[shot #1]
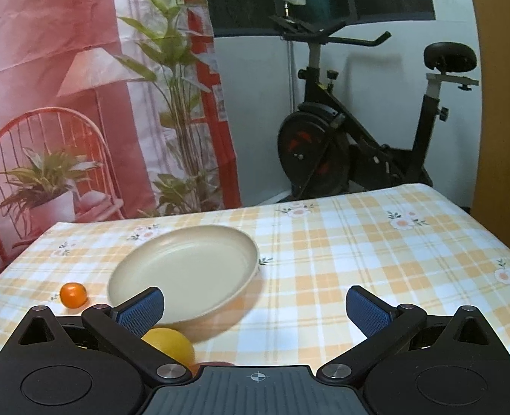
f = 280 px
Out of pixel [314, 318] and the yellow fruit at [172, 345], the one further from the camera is pixel [314, 318].
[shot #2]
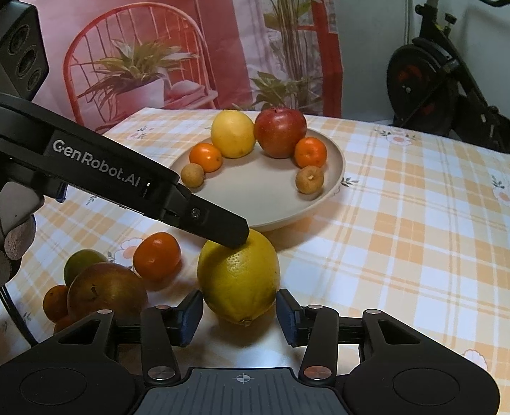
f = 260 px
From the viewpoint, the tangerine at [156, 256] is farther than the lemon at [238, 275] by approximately 2.8 inches.
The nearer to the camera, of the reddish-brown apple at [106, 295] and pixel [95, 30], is the reddish-brown apple at [106, 295].
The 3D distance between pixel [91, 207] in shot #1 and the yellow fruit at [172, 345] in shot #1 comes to 26.9 inches.
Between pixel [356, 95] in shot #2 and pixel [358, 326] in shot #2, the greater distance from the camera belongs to pixel [356, 95] in shot #2.
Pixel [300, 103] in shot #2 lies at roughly 35.2 inches from the camera.
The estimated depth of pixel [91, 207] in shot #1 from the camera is 28.4 inches.
